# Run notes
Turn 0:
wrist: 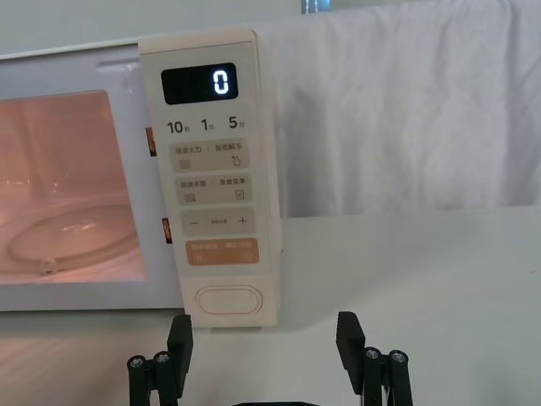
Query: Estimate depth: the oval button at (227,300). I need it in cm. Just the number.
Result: 31.3
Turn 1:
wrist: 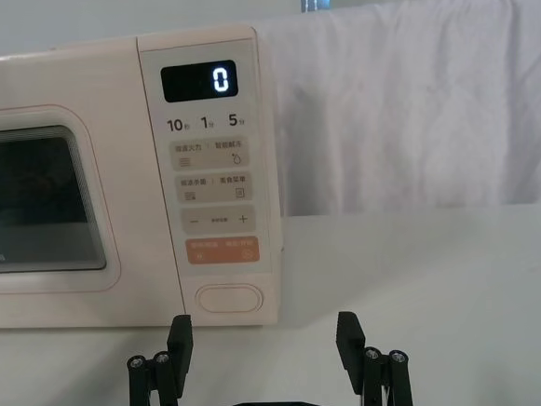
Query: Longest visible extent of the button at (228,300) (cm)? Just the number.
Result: 5.8
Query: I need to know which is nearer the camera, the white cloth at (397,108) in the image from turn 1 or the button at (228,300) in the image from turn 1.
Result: button
